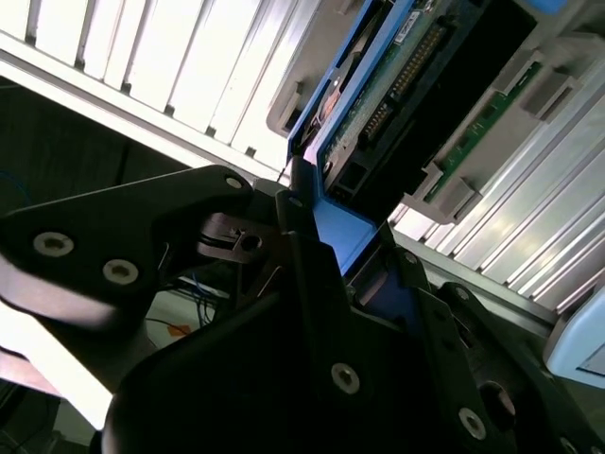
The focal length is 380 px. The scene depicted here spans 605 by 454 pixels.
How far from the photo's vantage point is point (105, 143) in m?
1.21

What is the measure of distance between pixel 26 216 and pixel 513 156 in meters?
0.38

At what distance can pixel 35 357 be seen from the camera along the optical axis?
0.227 feet

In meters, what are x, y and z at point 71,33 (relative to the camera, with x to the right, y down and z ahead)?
(-0.187, -0.155, 0.301)

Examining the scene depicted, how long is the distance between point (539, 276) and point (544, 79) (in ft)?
0.72

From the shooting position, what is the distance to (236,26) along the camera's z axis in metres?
0.29

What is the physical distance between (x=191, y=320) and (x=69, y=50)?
1.21 m

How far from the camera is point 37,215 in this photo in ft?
0.23

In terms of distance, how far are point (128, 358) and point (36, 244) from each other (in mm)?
26

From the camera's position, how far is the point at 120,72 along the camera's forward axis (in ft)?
1.03

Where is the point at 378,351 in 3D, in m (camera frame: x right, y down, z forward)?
(0.017, 0.028, 0.083)

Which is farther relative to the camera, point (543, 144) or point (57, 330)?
point (543, 144)

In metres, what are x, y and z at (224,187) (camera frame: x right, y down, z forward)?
(-0.021, -0.010, 0.104)

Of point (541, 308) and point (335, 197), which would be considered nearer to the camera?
point (335, 197)

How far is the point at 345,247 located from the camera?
13.4cm

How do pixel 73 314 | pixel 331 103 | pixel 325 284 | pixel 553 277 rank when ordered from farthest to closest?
pixel 553 277, pixel 331 103, pixel 325 284, pixel 73 314

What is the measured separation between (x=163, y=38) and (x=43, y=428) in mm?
2095

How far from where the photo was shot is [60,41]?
30.3 cm

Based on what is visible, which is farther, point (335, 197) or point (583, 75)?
point (583, 75)

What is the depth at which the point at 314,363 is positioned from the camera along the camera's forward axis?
0.211ft

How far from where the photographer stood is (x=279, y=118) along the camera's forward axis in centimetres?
32.0

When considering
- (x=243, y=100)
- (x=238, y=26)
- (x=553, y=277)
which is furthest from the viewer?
(x=553, y=277)

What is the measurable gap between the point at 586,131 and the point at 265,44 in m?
0.29
